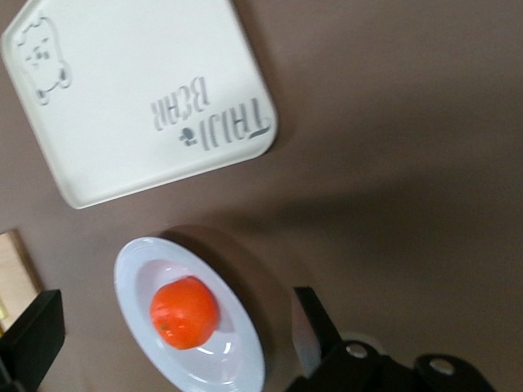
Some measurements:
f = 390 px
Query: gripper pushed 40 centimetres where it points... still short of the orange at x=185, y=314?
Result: no
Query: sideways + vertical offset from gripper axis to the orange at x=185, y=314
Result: To line the gripper up with the orange at x=185, y=314 in its own frame, it should move 0.7 centimetres to the left and 13.5 centimetres down.
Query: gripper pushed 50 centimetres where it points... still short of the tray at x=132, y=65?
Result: no
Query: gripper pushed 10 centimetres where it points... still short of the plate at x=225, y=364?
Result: yes
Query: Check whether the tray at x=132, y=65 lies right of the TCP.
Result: no
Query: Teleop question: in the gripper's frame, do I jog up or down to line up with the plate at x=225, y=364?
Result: For pointing at the plate at x=225, y=364, the required vertical shift in the end effector's frame is down.
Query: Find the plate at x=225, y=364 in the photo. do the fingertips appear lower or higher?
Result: In the photo, the fingertips appear higher than the plate at x=225, y=364.
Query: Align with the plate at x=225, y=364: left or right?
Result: Relative to the gripper, the plate at x=225, y=364 is on the right.
